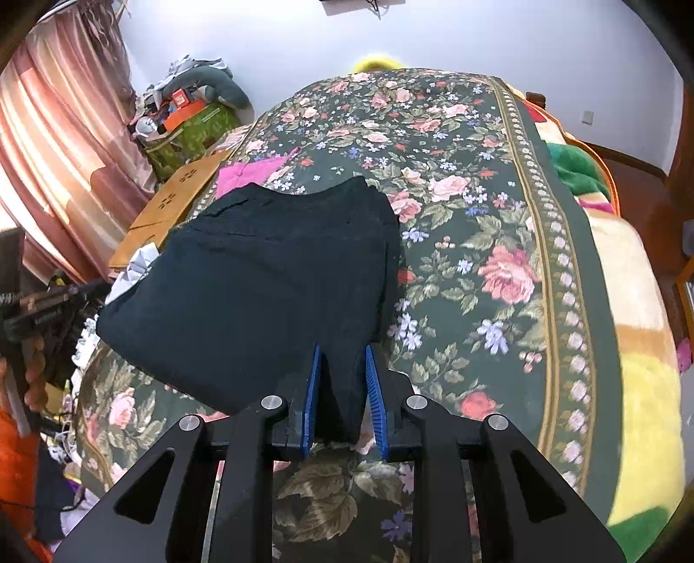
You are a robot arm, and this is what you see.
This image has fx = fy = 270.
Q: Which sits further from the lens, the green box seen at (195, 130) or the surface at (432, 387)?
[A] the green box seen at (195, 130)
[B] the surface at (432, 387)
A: A
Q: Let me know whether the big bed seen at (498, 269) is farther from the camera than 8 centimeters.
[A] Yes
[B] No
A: A
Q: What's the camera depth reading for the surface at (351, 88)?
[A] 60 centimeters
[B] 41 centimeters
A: A
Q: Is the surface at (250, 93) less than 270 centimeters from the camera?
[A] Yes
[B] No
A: A
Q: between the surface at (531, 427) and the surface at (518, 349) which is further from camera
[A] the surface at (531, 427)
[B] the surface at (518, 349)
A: B
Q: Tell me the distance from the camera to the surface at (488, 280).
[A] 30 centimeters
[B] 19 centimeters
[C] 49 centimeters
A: B
